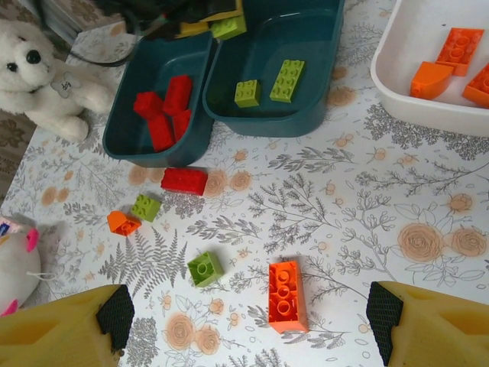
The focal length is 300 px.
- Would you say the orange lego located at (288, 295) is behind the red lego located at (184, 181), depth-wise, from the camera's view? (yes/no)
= No
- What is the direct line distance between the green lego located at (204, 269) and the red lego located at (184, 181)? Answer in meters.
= 0.125
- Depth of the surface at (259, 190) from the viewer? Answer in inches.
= 15.4
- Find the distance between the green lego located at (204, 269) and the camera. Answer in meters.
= 0.369
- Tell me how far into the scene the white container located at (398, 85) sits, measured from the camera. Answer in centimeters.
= 36.1
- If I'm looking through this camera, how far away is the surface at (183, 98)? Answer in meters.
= 0.481
